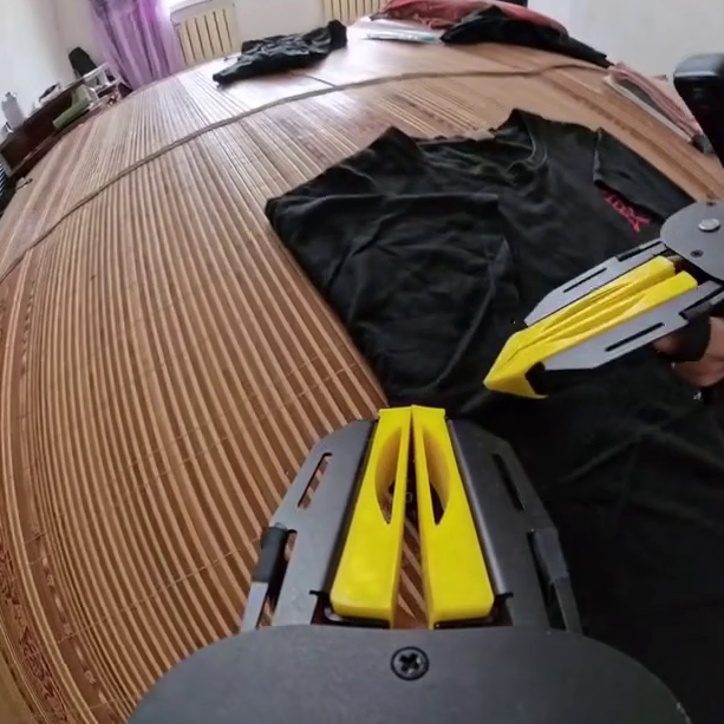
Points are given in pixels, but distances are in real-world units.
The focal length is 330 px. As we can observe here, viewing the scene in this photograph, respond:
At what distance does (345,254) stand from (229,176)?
312mm

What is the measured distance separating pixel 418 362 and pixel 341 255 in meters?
0.16

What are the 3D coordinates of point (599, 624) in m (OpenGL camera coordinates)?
(0.207, -0.228, -0.182)

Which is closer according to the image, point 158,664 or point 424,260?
point 158,664

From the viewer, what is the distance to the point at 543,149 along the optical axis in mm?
504

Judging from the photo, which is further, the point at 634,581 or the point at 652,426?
the point at 652,426

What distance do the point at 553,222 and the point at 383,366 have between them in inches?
13.22

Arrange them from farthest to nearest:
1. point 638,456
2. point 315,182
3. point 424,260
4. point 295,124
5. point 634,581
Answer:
point 295,124 > point 315,182 > point 424,260 > point 638,456 > point 634,581

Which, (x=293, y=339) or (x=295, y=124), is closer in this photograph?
(x=293, y=339)

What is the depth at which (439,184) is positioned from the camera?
0.45 metres

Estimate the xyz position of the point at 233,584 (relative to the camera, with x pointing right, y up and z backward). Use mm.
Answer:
(-119, -186, -238)

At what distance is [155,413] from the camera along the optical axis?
0.32 metres

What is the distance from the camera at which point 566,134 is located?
1.793 feet

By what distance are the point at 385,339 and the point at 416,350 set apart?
1.24 inches

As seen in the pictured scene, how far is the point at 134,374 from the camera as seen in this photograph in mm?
346

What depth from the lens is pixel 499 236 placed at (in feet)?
1.26

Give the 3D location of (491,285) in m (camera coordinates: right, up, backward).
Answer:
(0.137, 0.086, -0.339)

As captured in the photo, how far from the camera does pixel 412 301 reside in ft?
1.14

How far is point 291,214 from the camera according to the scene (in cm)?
41.5

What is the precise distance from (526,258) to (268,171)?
0.42 m

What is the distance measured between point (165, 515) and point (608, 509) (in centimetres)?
42.1

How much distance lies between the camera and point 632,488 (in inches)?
9.28

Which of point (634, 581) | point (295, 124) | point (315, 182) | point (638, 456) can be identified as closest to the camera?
point (634, 581)
